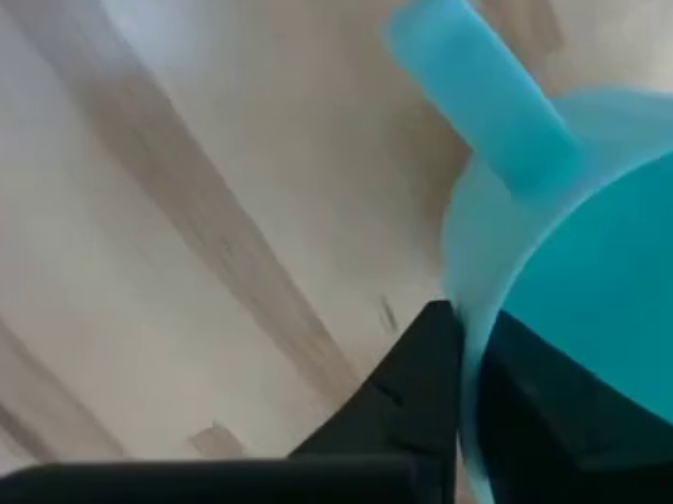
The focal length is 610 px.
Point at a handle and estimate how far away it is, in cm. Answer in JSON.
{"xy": [465, 68], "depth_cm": 9.2}
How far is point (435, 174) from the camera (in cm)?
17.7
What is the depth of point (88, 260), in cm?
16.6
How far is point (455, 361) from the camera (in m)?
0.081
